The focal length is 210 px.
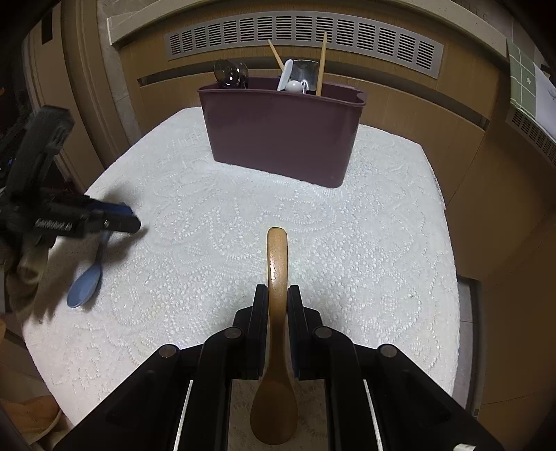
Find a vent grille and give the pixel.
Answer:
[302, 35]

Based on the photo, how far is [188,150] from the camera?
300mm

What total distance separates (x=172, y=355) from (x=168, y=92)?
61.1 centimetres

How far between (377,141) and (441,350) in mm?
335

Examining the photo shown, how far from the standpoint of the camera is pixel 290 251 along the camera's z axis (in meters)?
0.188

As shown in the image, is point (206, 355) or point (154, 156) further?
point (154, 156)

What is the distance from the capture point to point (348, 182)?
0.246 metres

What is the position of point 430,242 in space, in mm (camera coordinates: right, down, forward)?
(167, 8, 190)

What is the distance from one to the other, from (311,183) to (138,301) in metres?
0.222

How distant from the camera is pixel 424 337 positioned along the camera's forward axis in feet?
0.434

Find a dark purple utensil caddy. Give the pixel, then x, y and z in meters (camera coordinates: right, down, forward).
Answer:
(278, 139), at (0.001, -0.104, 0.214)

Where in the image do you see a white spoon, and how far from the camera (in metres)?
(287, 78), 0.207 metres

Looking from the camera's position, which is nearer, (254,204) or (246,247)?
(246,247)

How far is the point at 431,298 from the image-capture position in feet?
0.500

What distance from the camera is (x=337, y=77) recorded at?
31.4 centimetres

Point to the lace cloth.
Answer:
[364, 225]

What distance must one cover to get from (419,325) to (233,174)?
10.20 inches

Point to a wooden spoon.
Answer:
(277, 257)

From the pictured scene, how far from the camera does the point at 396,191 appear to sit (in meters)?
0.239

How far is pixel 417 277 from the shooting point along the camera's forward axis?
0.167m

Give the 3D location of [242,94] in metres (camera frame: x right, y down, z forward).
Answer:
(-0.036, -0.145, 0.182)

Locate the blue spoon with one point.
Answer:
(85, 288)

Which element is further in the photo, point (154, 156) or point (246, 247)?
point (154, 156)
